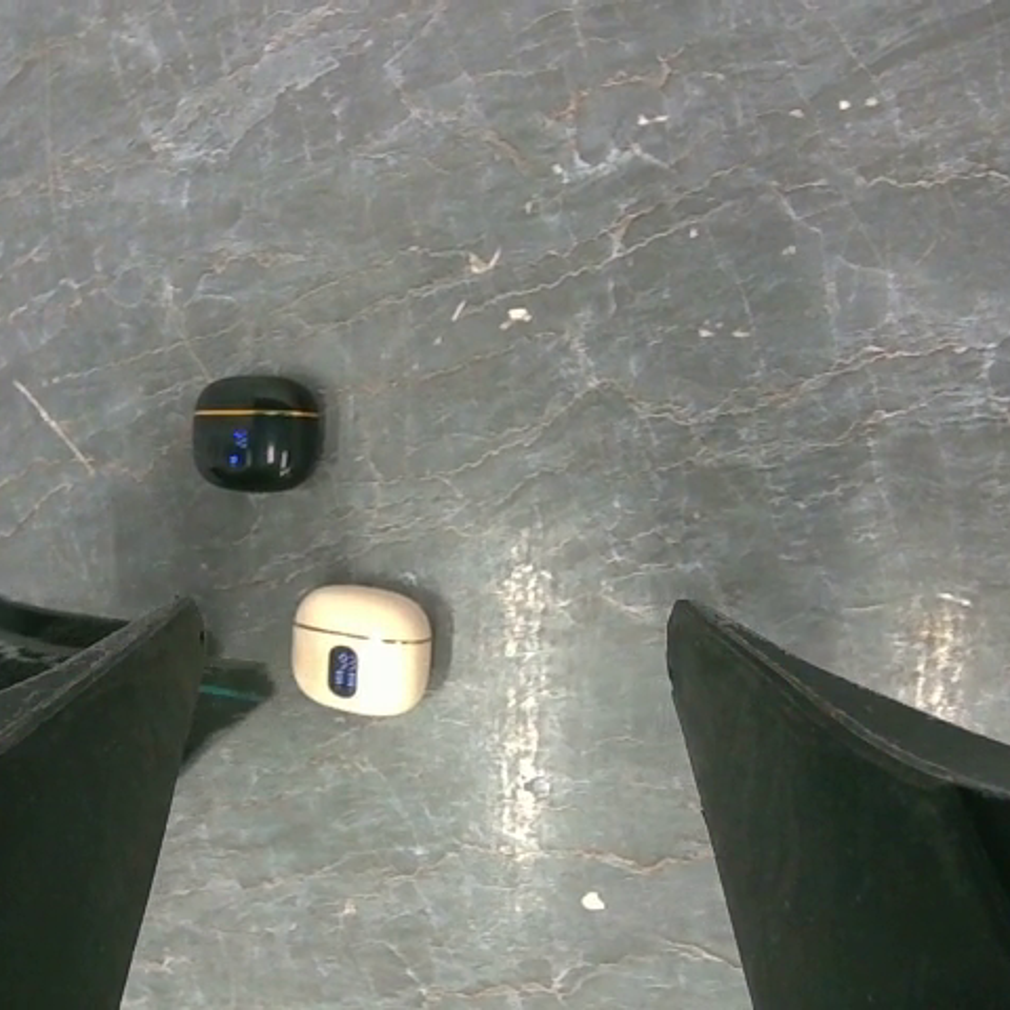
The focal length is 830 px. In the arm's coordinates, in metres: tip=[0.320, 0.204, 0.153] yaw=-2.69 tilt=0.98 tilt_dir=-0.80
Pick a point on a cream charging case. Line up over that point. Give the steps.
Cream charging case: at (360, 636)
Where the gripper would land: (613, 583)
Error right in the image ≈ -0.083 m
Error up in the image ≈ -0.018 m
Image right, in the arm's axes = (cos(yaw), sin(yaw)) = (cos(-2.69), sin(-2.69)) = (-0.900, -0.436)
Image up, in the arm's axes = (-sin(yaw), cos(yaw)) = (0.436, -0.900)
Move = error right * image right + error up * image up = -0.083 * (-0.900, -0.436) + (-0.018) * (0.436, -0.900) = (0.067, 0.052) m
New position = tip + move = (0.320, 0.204) + (0.067, 0.052) = (0.387, 0.256) m
Distance to move = sqrt(0.067^2 + 0.052^2) = 0.085 m
Already lined up (within 0.02 m)? 0.085 >= 0.02, so no
